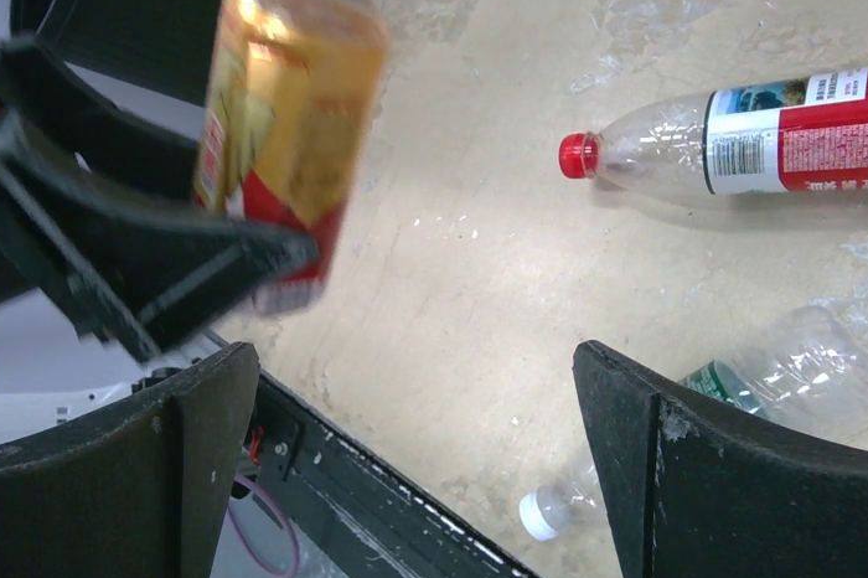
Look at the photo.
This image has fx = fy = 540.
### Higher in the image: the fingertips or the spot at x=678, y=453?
the fingertips

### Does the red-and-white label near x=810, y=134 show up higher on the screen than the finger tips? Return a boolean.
true

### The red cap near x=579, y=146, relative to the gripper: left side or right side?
right

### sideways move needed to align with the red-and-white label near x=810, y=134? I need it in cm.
right by 20.4 cm

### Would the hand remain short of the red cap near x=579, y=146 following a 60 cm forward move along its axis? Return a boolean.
false

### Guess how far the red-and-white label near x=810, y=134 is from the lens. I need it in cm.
27.3 cm

